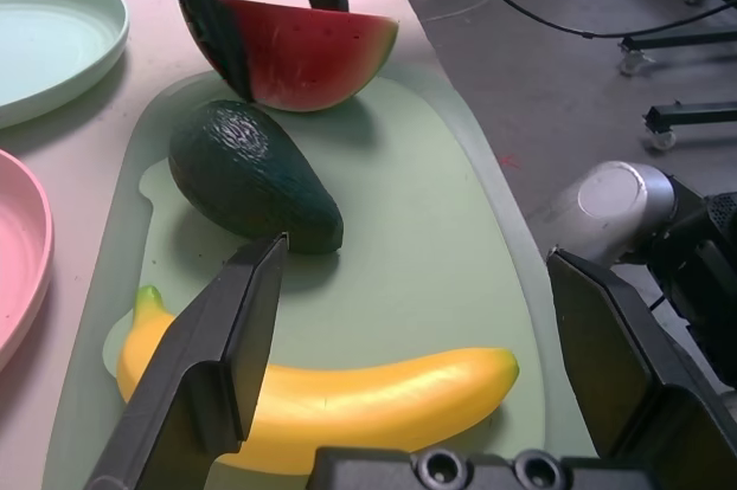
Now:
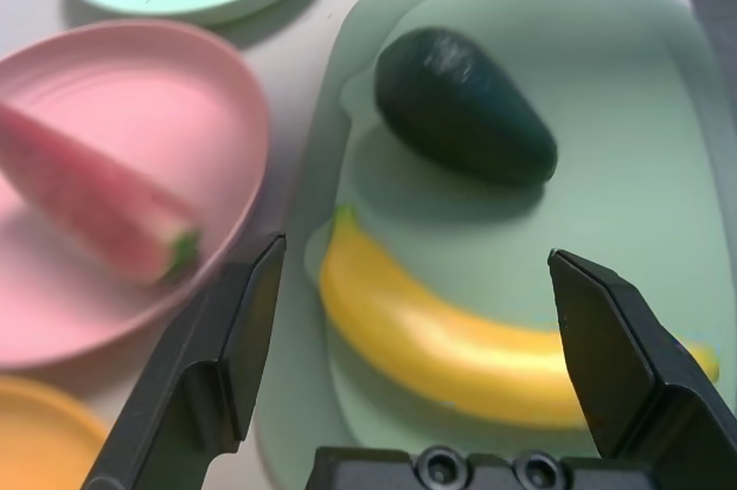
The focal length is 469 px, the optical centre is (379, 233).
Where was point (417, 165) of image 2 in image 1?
[224, 238]
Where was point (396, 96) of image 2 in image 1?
[186, 171]
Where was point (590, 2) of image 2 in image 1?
[366, 86]
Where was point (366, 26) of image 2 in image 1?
[163, 120]
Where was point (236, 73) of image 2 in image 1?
[13, 174]
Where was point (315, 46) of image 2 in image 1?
[110, 143]
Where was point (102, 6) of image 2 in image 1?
out of view
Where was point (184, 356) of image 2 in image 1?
on the gripper
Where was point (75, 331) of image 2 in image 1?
out of view
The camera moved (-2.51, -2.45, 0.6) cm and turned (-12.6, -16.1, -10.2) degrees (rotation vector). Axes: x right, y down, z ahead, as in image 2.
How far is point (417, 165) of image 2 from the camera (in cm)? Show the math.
Same point in image 1: (224, 238)
Lens distortion: small
With the camera's turn undone = (224, 238) rotated by (12.6, 16.1, 10.2) degrees = (369, 120)
Shift in x = 369 − 417 = -48 px
Pixels from centre = 369 − 379 = -10 px
Depth = (focal length × move right − pixels from centre × move ahead) ÷ shift = (469 × (-2.51) − (-10) × 0.6) ÷ (-48) = (-1177.19 − (-6)) ÷ (-48) = -1171.19 ÷ (-48) = 24.4 cm
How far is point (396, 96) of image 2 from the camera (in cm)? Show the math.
Same point in image 1: (186, 171)
Lens distortion: small
With the camera's turn undone = (186, 171) rotated by (12.6, 16.1, 10.2) degrees = (343, 47)
Shift in x = 343 − 396 = -53 px
Pixels from centre = 343 − 379 = -36 px
Depth = (focal length × move right − pixels from centre × move ahead) ÷ shift = (469 × (-2.51) − (-36) × 0.6) ÷ (-53) = (-1177.19 − (-21.6)) ÷ (-53) = -1155.59 ÷ (-53) = 21.8 cm
